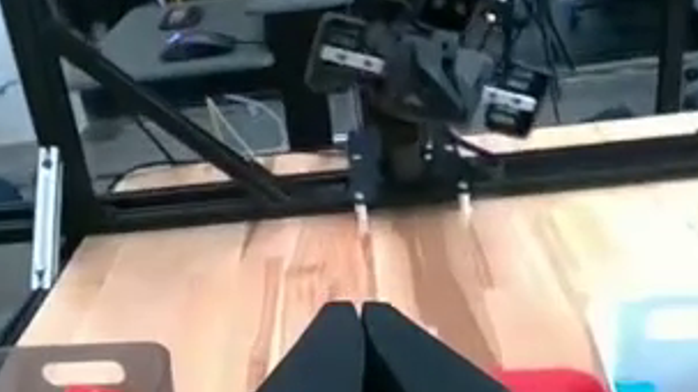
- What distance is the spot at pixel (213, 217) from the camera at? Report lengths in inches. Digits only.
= 31.8
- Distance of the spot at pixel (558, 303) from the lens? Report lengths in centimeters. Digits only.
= 61.4
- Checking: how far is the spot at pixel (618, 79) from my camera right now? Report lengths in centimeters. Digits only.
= 365.2
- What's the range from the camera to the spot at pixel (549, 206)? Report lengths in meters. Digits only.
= 0.767
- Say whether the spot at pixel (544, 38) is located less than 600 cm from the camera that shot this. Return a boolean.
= True
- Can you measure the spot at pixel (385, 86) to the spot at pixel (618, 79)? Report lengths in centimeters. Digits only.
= 336.1
